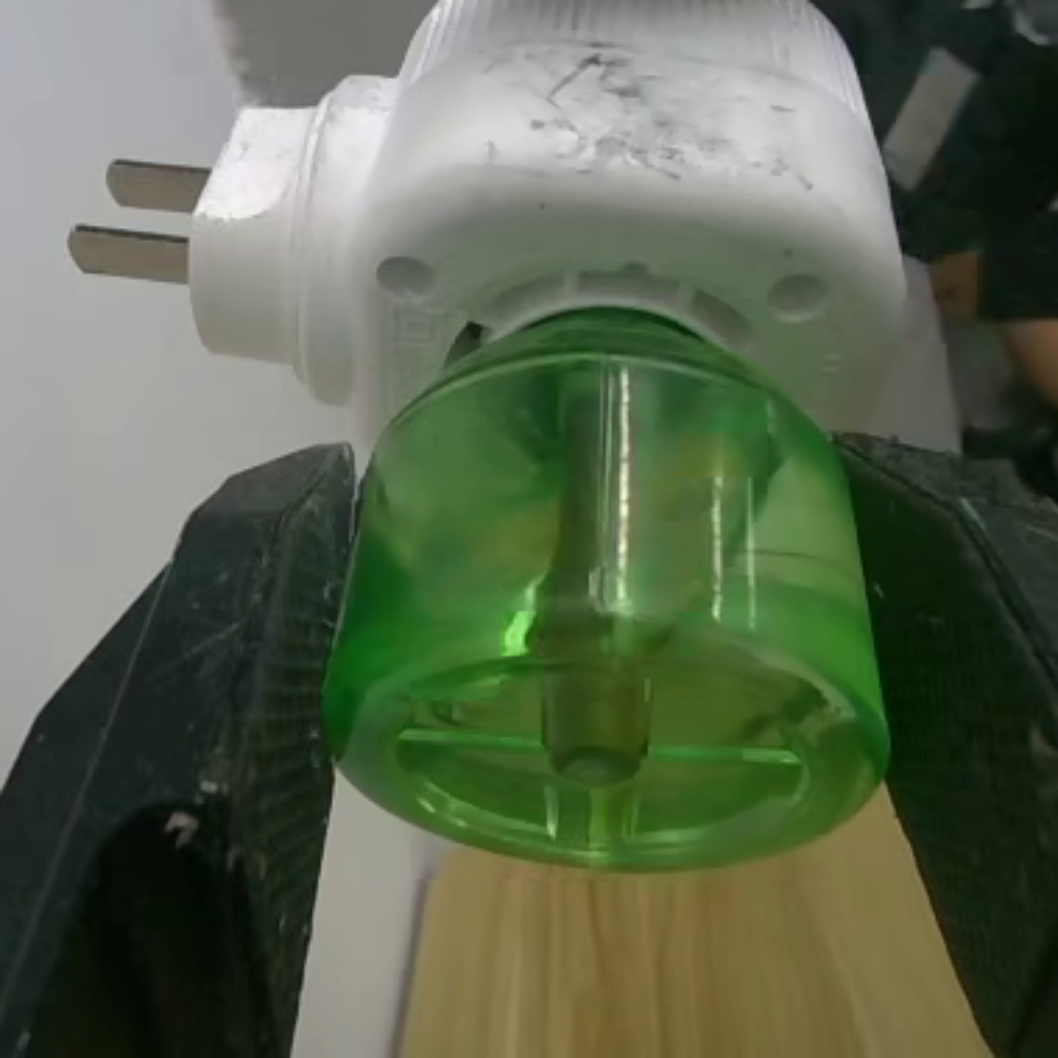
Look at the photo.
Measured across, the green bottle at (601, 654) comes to 0.04 meters.
